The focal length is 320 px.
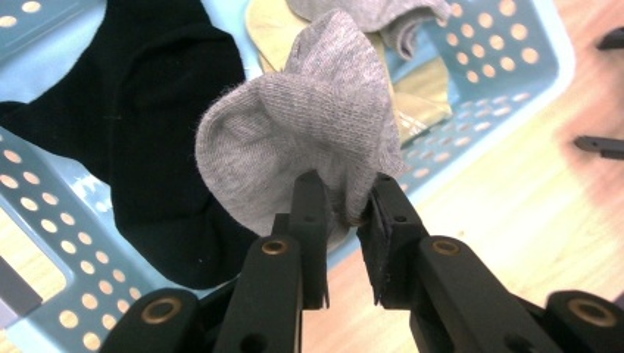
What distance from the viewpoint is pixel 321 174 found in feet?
0.336

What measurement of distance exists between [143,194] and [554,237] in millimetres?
331

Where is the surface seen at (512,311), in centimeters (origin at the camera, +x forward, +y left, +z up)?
(5.3, -3.3, -2.2)

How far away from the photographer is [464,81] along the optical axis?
0.235 meters

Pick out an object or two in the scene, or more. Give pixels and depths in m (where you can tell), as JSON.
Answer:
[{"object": "black sock", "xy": [158, 111], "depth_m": 0.194}, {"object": "grey sock", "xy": [309, 125]}, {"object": "cream sock", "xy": [268, 25], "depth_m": 0.212}]

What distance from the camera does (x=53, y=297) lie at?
0.152m

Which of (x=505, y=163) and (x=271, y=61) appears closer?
(x=271, y=61)

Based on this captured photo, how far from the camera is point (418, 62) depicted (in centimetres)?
23.8

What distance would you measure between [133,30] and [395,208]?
19.7cm

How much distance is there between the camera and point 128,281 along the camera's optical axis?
20.0 cm

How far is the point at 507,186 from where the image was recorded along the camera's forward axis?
0.266 metres

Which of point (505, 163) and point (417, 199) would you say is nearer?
point (417, 199)

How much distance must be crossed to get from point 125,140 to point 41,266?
10.3 centimetres

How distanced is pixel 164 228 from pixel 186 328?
163 mm

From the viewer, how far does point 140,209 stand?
0.641ft

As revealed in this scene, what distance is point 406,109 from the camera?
0.708 feet

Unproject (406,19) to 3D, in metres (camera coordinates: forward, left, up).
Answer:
(0.200, -0.060, 0.099)

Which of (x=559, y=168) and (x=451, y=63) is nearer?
(x=451, y=63)
